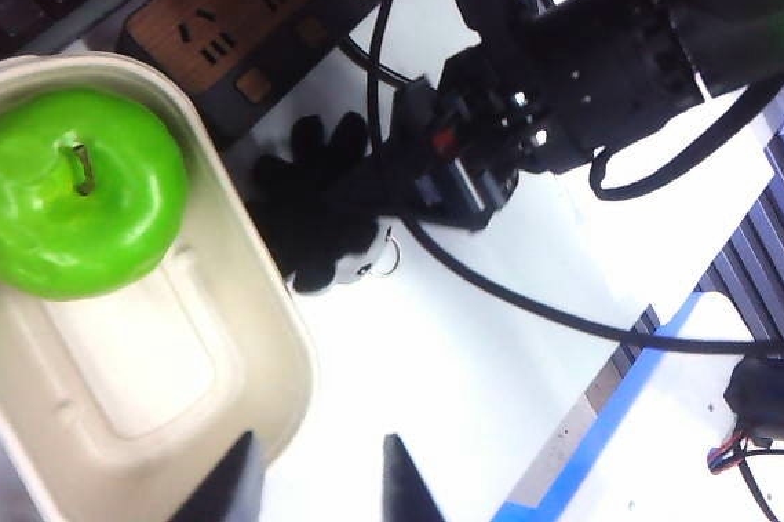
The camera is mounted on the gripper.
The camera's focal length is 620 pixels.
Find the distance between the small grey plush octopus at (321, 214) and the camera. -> 28.8 centimetres
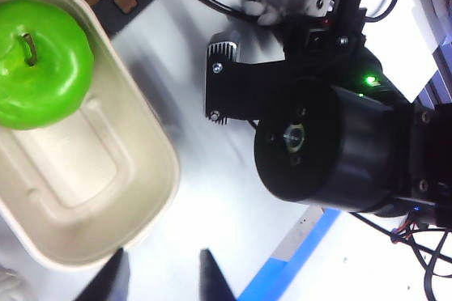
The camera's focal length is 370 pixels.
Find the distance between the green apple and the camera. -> 21.0 centimetres
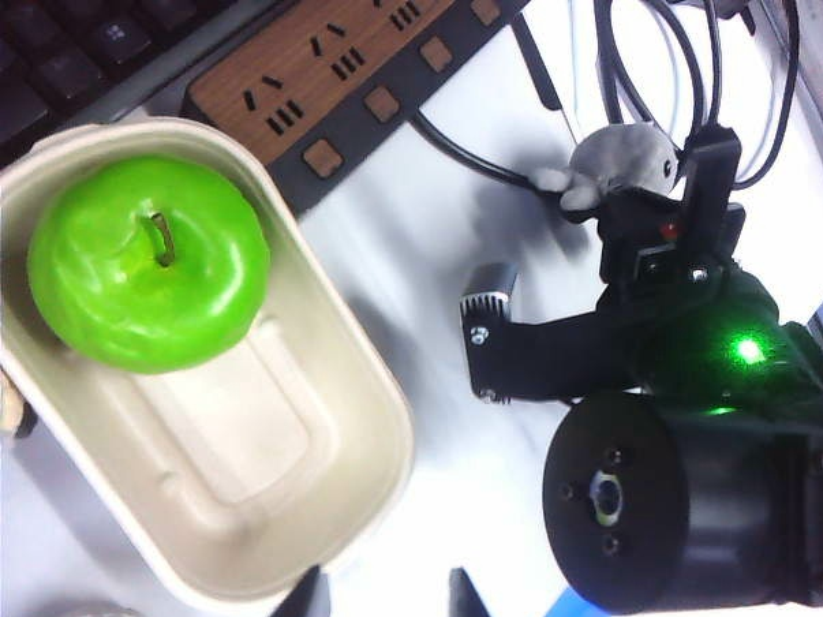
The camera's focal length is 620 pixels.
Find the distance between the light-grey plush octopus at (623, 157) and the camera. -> 32.5 centimetres
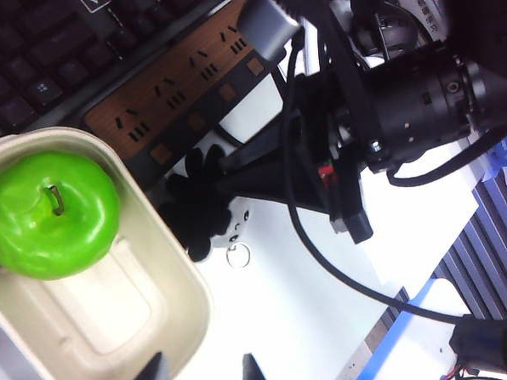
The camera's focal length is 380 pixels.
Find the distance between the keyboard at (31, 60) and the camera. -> 25.3 centimetres
